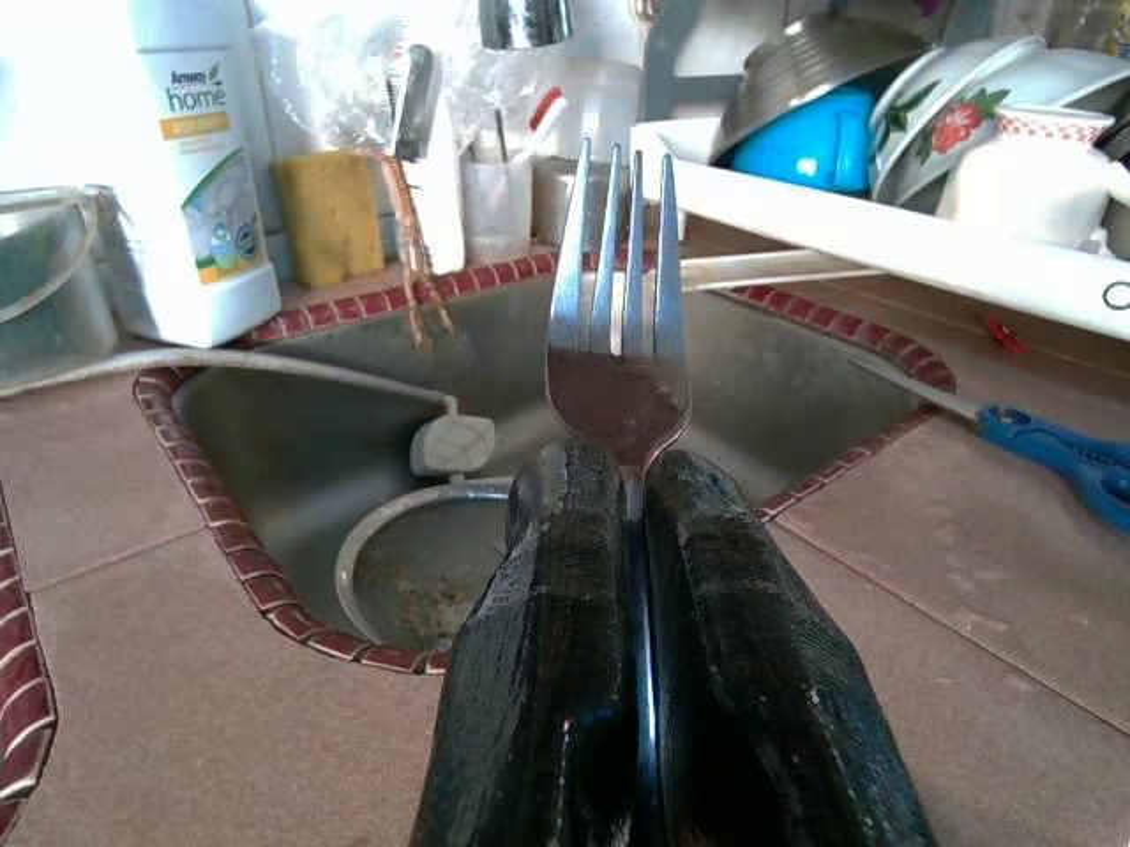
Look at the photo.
From where the camera stands, is the yellow sponge or the fork closer? -> The fork.
Is the yellow sponge small enough across to fit a 4 cm opening? Return a boolean. -> False
